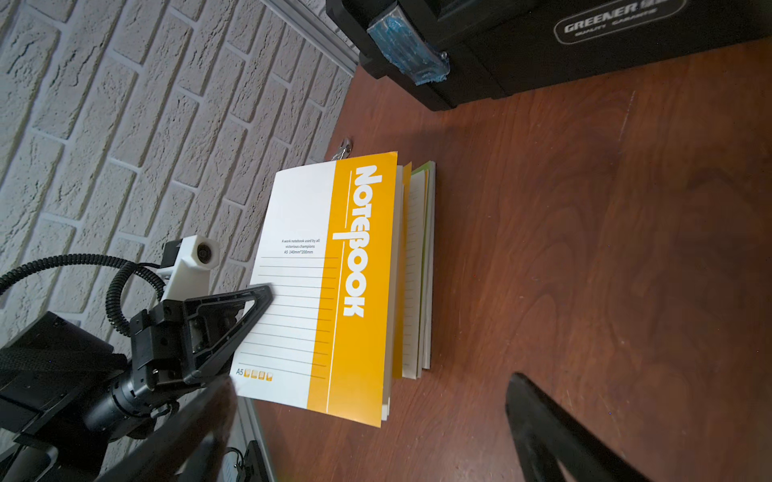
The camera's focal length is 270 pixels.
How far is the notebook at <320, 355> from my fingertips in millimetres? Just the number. 138
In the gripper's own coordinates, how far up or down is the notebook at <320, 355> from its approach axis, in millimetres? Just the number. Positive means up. -91
